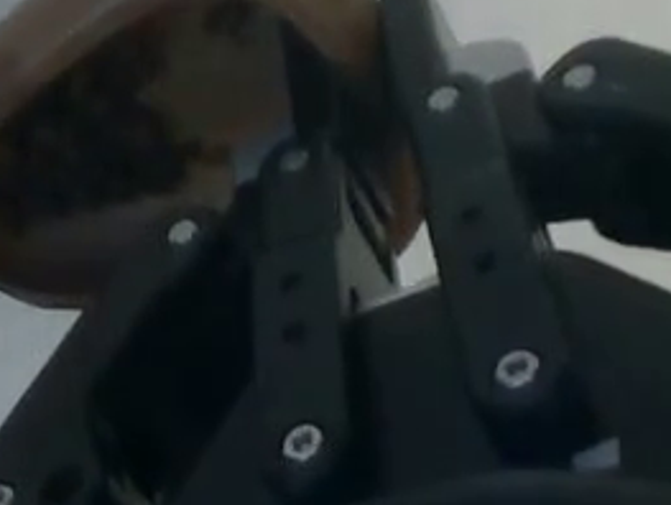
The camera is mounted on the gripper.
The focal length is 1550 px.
By my estimate, the point at (3, 304) is 56.5 centimetres from the camera.
In this image, the depth of the point at (521, 1) is roughly 48.2 centimetres.
Taking depth into account, the point at (521, 1) and the point at (3, 304) are 21.9 centimetres apart.
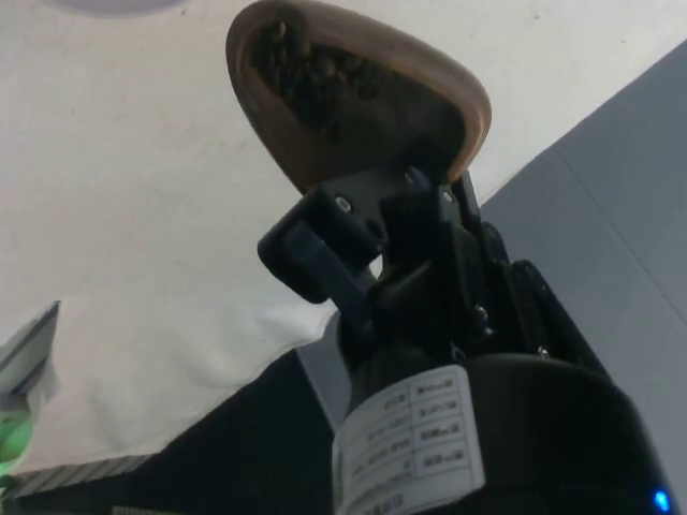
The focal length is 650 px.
By my estimate, the point at (24, 137) is 39.1 centimetres from the camera.
In this image, the depth of the point at (271, 350) is roughly 92.5 centimetres.
Taking depth into account, the point at (622, 141) and the point at (24, 137) are 110.4 centimetres apart.
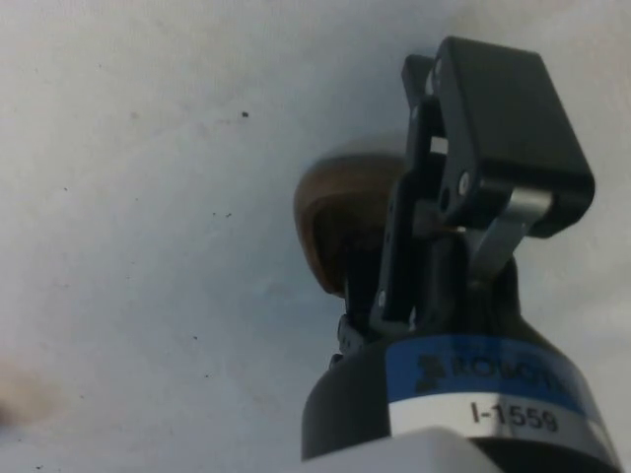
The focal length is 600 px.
By my estimate, the point at (220, 196) is 28.9 centimetres from the camera.
In this image, the depth of the point at (17, 362) is roughly 41.4 centimetres.
Taking depth into account, the point at (220, 196) and the point at (17, 362) are 22.6 centimetres apart.
